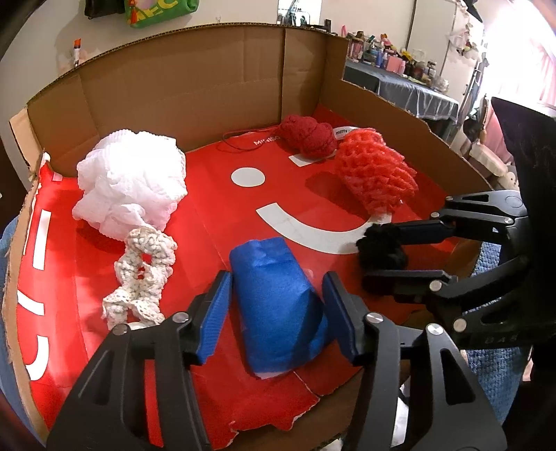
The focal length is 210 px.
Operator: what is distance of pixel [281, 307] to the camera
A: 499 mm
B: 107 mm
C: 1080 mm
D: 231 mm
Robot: B
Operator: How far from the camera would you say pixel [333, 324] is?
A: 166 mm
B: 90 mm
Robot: B
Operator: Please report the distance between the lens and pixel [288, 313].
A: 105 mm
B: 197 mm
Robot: A
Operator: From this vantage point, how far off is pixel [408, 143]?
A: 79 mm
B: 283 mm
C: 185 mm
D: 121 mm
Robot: C
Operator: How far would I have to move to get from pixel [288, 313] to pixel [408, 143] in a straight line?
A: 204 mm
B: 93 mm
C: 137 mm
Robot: A
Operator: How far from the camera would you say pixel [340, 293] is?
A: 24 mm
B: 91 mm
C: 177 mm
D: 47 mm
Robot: B
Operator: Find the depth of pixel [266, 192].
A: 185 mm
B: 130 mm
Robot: A
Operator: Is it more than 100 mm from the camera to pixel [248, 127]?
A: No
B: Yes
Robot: B
